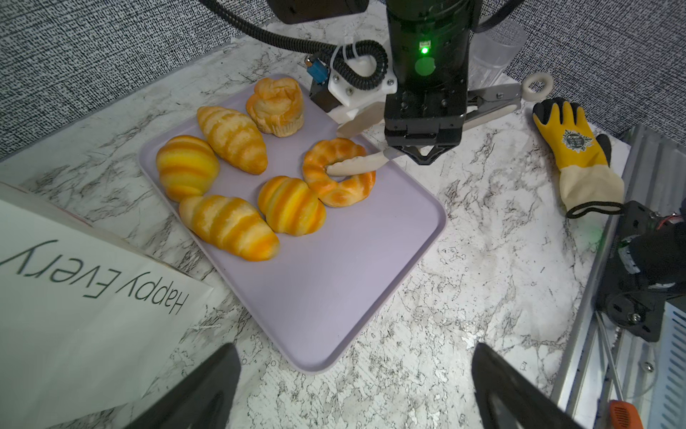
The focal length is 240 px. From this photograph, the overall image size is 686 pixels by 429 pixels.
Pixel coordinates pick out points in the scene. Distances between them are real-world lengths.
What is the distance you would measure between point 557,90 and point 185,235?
29.52 inches

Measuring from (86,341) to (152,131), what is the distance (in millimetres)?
316

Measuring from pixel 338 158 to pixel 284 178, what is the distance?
0.083m

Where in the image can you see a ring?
(339, 195)

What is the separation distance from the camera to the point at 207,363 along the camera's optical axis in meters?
0.080

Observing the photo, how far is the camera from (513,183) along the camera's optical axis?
0.384 m

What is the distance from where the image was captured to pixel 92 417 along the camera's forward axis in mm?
225

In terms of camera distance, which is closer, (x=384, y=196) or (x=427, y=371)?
(x=427, y=371)

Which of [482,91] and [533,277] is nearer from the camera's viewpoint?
[482,91]

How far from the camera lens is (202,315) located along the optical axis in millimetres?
269

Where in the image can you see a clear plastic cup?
[493, 55]

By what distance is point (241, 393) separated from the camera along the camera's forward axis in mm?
243

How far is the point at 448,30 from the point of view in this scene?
0.509 feet

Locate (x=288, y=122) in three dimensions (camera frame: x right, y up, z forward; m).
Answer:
(-0.095, 0.136, 0.355)

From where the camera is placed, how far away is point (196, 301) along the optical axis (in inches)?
10.09

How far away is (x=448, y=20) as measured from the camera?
14.9 centimetres

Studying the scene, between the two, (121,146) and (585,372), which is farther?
(121,146)

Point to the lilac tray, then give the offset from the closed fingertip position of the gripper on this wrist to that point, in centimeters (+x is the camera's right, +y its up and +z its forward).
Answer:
(315, 290), offset (-4.4, -2.8, 19.4)

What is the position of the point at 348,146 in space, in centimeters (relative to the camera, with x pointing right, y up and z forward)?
(-0.7, 10.0, 34.9)

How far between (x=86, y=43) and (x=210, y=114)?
0.223 m
